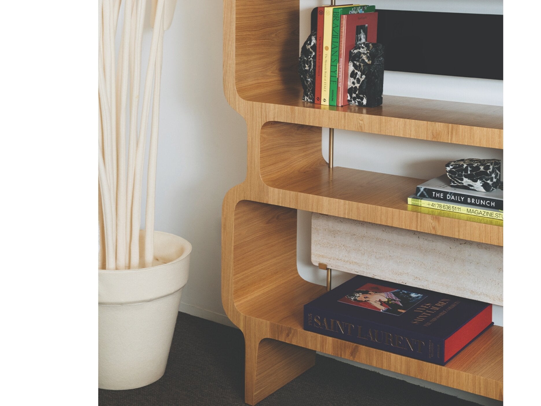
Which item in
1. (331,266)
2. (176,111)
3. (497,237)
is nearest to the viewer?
(497,237)

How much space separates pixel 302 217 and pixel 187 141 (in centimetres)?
54

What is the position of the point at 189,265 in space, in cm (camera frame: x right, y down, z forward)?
(-27, 21, 219)

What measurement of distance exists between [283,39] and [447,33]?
0.46 metres

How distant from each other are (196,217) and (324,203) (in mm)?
875

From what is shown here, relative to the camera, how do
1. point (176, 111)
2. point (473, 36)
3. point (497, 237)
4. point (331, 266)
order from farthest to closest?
point (176, 111), point (331, 266), point (473, 36), point (497, 237)

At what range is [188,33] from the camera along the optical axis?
2.16 meters

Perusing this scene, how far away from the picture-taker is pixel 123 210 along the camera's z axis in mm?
1751

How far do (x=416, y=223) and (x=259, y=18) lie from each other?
0.70m

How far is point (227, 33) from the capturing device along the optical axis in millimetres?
1608

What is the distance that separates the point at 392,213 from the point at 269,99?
1.50 ft

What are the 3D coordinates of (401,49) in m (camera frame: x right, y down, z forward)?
(0.34, -0.40, 1.67)

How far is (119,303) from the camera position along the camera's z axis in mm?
1707

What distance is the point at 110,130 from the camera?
5.48 ft

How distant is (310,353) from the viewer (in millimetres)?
1959

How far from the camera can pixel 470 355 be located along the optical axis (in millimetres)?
1445

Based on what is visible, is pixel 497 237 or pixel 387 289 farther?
pixel 387 289

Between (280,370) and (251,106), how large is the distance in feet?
2.51

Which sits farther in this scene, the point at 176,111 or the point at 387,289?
the point at 176,111

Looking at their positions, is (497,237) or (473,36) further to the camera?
(473,36)

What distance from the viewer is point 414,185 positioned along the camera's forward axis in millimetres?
1637

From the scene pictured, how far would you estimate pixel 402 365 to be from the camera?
1.45 m

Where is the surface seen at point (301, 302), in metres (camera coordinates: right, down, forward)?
(0.09, 0.28, 1.81)
